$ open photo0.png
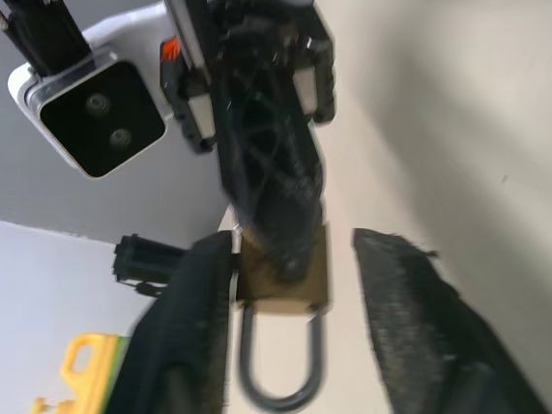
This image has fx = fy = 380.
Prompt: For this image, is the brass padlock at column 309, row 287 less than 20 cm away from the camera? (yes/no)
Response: yes

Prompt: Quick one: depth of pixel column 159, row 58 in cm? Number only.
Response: 15.7

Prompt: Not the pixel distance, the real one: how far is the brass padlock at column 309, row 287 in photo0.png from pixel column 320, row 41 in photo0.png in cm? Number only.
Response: 9.6

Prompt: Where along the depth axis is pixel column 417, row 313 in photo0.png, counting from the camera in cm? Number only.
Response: 6.8

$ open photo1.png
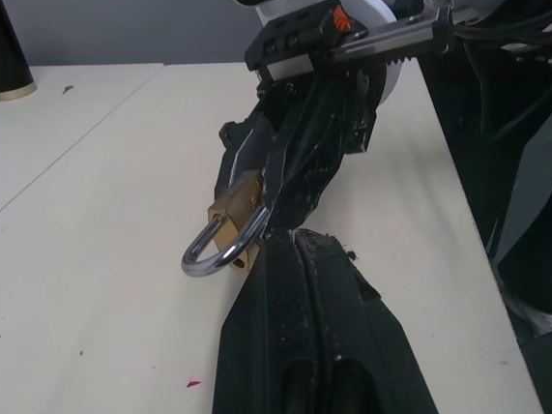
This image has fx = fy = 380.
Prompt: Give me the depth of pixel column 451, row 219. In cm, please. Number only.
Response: 27.8

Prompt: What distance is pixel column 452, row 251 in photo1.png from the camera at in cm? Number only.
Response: 25.4

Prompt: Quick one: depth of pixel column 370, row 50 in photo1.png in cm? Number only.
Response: 13.9

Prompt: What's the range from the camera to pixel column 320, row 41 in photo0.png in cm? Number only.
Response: 14.5

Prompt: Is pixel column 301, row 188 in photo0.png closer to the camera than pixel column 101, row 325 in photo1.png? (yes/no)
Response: yes

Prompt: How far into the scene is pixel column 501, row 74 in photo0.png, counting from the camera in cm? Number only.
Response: 18.7

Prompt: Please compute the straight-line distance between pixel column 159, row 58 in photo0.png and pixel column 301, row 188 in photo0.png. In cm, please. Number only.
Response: 9.8

